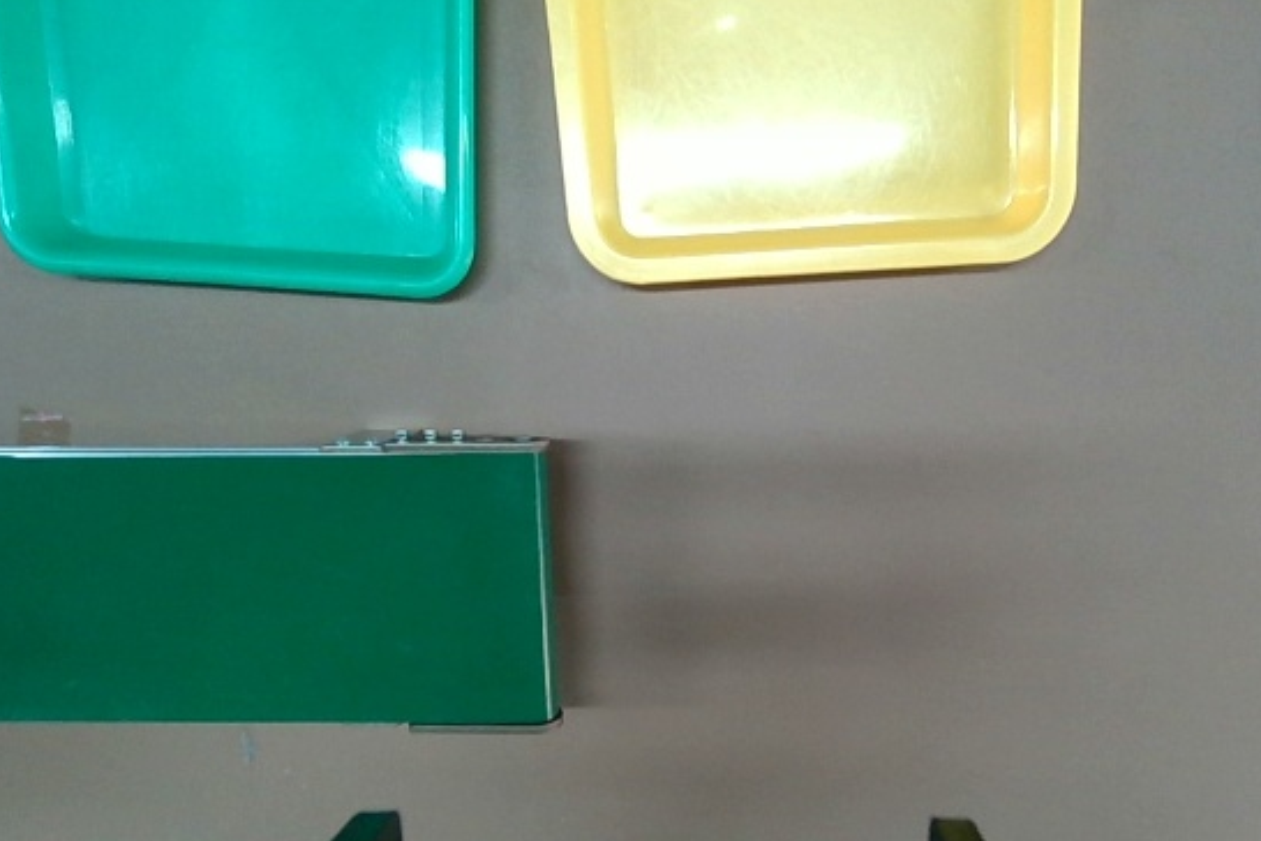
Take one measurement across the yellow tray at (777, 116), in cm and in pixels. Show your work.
Real span ≈ 26.5 cm
Edges: (560, 120), (1075, 120)
Span in the image = 1075 − 560 = 515 px
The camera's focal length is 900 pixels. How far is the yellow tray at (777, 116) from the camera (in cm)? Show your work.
Depth = focal length × real span ÷ span in the image = 900 × 26.5 ÷ 515 = 46.3 cm
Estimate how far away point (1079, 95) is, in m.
0.47
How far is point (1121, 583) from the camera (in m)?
0.54
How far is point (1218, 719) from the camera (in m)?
0.56
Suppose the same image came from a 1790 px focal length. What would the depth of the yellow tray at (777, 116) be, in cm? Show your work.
Depth = focal length × real span ÷ span in the image = 1790 × 26.5 ÷ 515 = 92.1 cm
